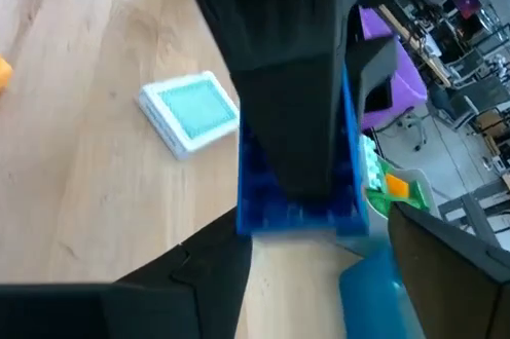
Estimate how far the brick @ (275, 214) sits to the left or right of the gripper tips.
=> 1.4 centimetres to the left
